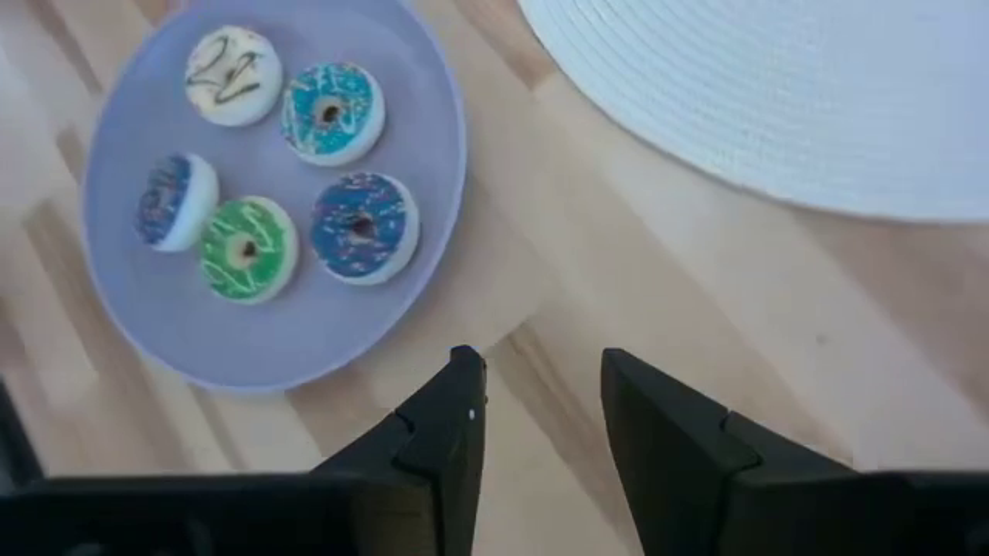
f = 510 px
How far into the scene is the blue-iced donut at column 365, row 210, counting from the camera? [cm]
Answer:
21.5 centimeters
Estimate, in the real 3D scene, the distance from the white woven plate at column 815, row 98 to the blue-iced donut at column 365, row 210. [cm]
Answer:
18.6 centimeters
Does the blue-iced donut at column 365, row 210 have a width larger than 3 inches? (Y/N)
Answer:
N
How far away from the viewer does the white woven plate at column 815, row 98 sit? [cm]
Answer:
19.5 centimeters
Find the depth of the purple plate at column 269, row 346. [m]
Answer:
0.222 meters
